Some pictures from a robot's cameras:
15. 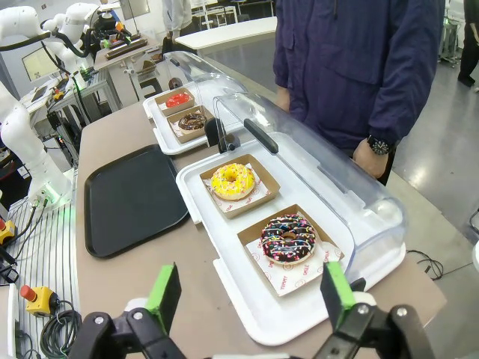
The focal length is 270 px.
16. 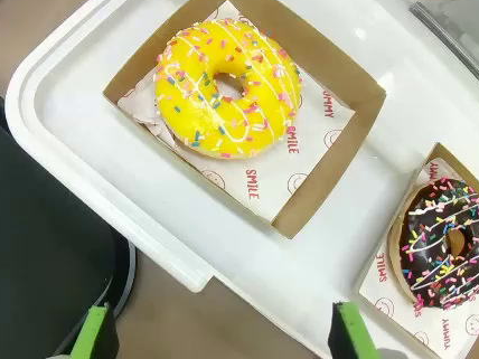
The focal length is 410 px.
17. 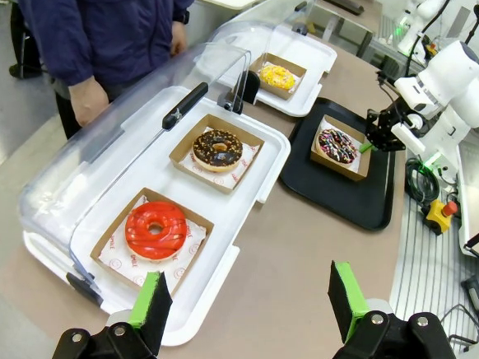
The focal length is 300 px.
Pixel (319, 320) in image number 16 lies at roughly 0.23 meters from the camera.
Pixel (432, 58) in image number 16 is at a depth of 0.28 meters.
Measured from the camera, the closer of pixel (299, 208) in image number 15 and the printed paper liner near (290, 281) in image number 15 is the printed paper liner near (290, 281) in image number 15.
